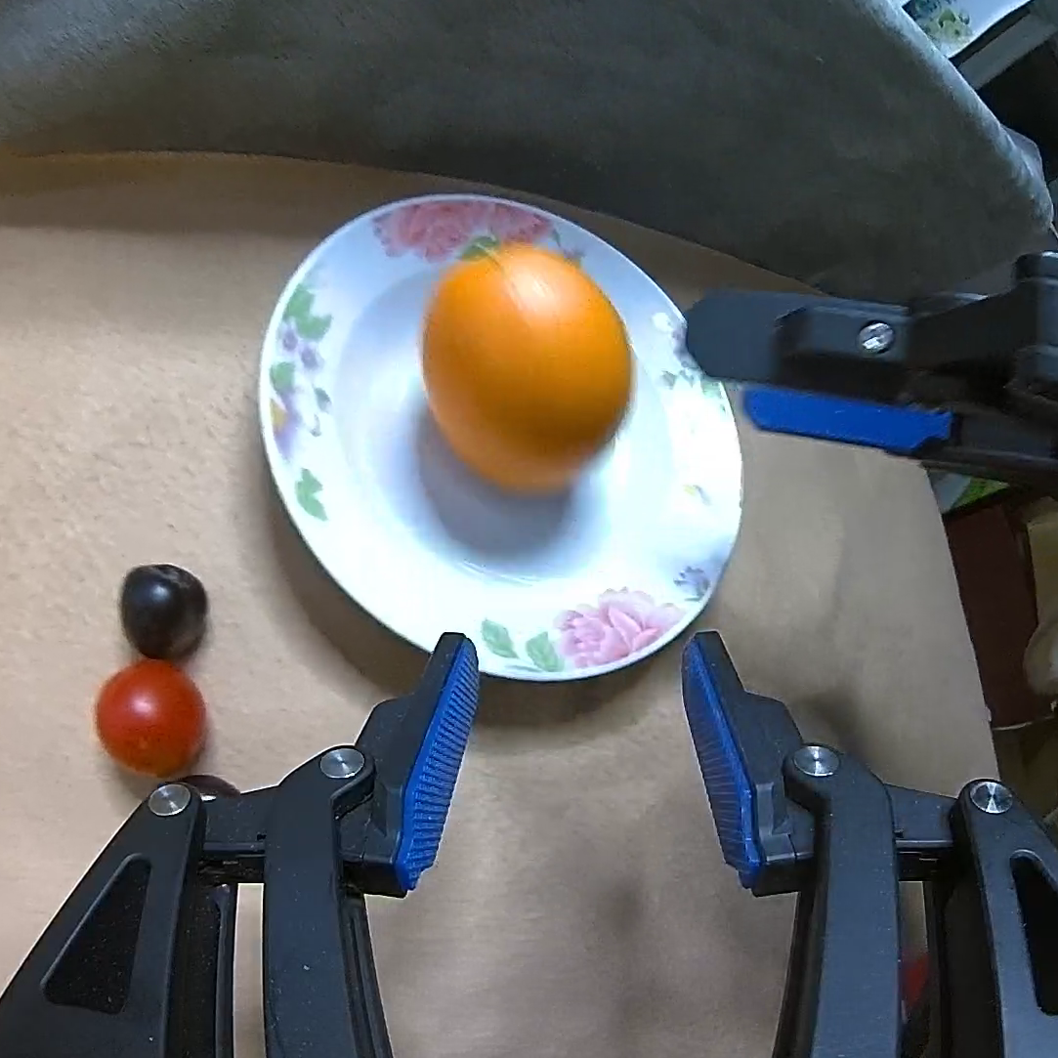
Input: Any idea how wide the large orange is? Use centimetres. No need to be exact. Leave out the unit.
Output: 7
Input: Which one's further back, the grey cushion or the red tomato?
Output: grey cushion
Input: How far into the scene is the dark plum, counting from the camera? Use centimetres. No need to be exact. Leave out the unit.
Output: 12
Input: What is the depth value of the white floral plate? Use centimetres. No need to be exact. Leave out the unit.
Output: 18
Input: Give me the range from the camera to the large orange. Use centimetres. No need to be exact. Leave out the unit.
Output: 15
